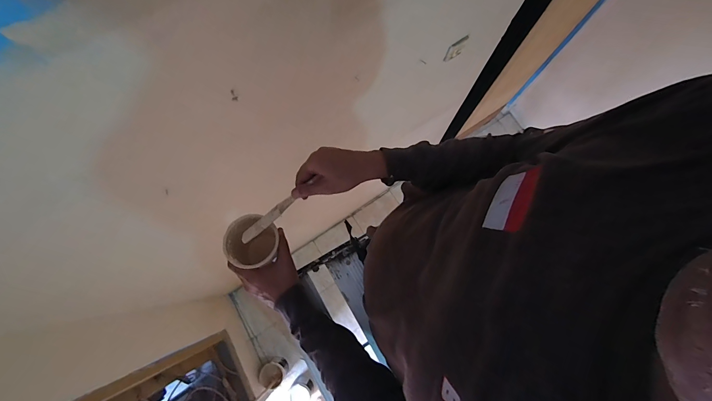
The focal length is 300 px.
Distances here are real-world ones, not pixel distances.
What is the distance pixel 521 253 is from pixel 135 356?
176.8 cm

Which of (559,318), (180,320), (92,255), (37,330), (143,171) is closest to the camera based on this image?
(559,318)

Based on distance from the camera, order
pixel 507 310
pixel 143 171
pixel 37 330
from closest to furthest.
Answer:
pixel 507 310
pixel 143 171
pixel 37 330

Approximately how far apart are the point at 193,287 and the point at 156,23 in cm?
174.7

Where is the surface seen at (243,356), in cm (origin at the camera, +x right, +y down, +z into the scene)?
(-78.9, 109.6, 211.8)

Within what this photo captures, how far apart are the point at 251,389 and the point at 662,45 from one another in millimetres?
3013

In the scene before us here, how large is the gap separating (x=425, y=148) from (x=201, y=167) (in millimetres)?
627

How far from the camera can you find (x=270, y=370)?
7.281ft

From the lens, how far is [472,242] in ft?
0.87

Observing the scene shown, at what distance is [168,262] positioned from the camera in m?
1.58

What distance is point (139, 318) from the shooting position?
1.51 m

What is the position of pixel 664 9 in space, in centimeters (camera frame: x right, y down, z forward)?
(140.4, -86.9, 137.2)

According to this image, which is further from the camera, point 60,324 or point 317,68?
point 60,324

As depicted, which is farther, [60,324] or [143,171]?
[60,324]

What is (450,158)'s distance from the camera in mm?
451

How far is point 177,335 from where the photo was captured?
5.458 ft

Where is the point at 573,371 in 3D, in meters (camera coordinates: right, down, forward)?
(0.122, 0.096, 0.169)

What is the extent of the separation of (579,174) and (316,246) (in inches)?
93.96

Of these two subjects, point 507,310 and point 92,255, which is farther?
point 92,255

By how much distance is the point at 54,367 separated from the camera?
1.06 m

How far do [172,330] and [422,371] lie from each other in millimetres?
1852

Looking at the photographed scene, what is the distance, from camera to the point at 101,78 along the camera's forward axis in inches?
18.60

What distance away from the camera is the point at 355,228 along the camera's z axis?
2645 millimetres
